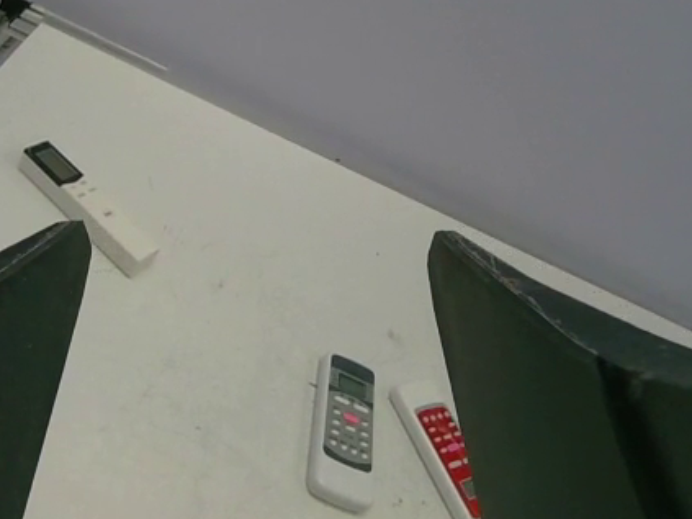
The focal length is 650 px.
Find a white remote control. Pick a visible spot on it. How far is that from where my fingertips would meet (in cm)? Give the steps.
Where the fingertips would meet: pixel (256, 242), depth ≈ 14.9 cm
White remote control: pixel (341, 431), depth ≈ 52.4 cm
Ahead = object depth - fingertip depth = 52.4 - 14.9 = 37.5 cm
Right of the fingertips ≈ 5.6 cm
Down from the fingertips ≈ 19.8 cm
Distance = √(ahead² + right² + down²) = √(37.5² + 5.6² + 19.8²) = 42.8 cm
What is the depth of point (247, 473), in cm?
47.7
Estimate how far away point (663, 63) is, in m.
0.757
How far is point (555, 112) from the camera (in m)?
0.814
